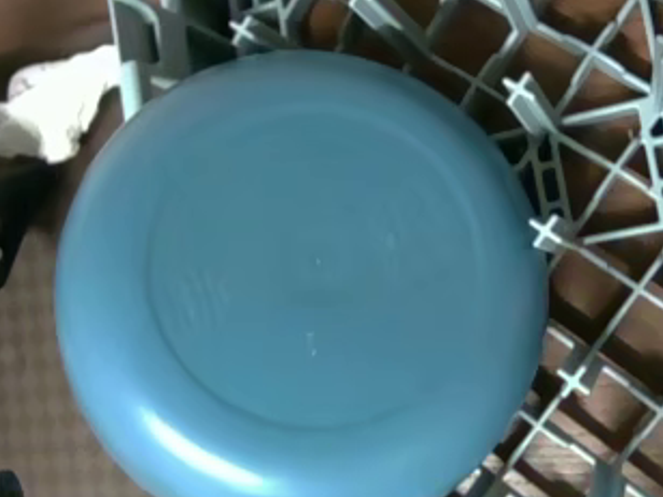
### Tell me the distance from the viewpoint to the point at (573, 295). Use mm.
319 millimetres

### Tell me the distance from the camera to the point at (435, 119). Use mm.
264 millimetres

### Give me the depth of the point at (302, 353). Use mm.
245 millimetres

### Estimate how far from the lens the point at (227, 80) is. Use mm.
268 millimetres

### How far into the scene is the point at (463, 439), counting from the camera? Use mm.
244 millimetres

